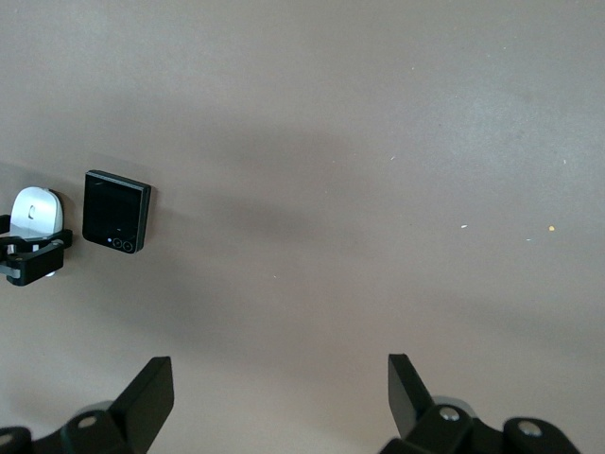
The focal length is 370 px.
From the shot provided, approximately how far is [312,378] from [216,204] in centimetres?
23.6

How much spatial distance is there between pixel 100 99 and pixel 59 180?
114 mm

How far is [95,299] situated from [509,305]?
1.610 feet

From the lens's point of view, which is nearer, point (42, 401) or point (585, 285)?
point (585, 285)

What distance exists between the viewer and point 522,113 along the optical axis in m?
0.332

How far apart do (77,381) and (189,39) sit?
0.476 metres

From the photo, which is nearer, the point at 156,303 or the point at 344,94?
the point at 344,94

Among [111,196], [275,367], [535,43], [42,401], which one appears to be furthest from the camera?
[42,401]

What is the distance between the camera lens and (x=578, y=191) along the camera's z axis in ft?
1.114

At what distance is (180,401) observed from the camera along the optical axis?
0.485 meters

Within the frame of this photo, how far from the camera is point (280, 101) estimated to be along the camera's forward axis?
0.366 meters

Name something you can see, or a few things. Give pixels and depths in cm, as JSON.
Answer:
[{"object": "mouse", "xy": [36, 213], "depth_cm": 42.6}, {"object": "phone", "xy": [115, 210], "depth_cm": 41.1}]

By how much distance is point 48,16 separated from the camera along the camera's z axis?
38.3cm

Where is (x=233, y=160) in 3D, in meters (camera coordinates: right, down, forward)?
(-0.076, -0.072, 0.389)

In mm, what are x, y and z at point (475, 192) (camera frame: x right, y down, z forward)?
(166, -35, 356)

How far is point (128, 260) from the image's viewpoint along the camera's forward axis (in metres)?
0.444

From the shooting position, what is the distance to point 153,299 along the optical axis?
45.1cm

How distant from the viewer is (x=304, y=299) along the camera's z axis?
41.5cm
